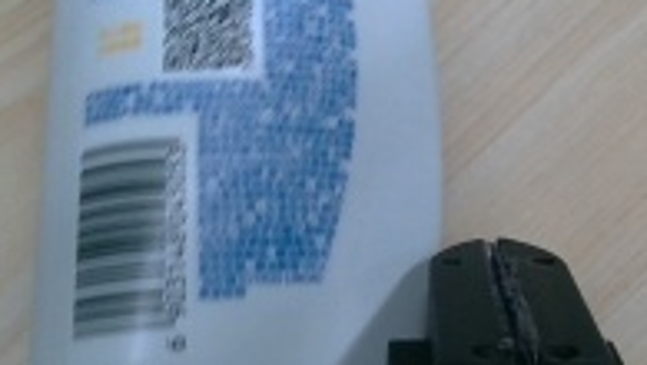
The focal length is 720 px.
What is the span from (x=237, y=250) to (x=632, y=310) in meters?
0.072

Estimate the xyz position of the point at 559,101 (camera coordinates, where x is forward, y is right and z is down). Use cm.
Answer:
(13.9, 4.6, -1.6)

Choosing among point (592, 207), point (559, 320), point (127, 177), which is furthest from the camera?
point (592, 207)

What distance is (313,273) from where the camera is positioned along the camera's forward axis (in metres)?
0.100

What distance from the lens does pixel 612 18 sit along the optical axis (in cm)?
14.4

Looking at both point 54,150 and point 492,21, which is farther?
point 492,21

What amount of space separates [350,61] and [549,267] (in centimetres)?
4.3

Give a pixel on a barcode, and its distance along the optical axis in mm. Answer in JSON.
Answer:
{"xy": [124, 240], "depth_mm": 100}

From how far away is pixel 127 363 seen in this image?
0.311 feet

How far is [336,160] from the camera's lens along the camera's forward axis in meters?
0.105

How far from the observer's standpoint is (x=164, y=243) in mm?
99

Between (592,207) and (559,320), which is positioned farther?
(592,207)

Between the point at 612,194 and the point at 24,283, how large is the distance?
110 mm

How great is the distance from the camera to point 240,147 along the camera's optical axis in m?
0.103

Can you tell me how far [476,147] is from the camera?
0.137 metres

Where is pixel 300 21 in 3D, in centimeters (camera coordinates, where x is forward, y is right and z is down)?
(11.1, -0.3, -2.4)

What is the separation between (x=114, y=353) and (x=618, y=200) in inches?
3.59

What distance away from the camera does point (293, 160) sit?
0.104 metres
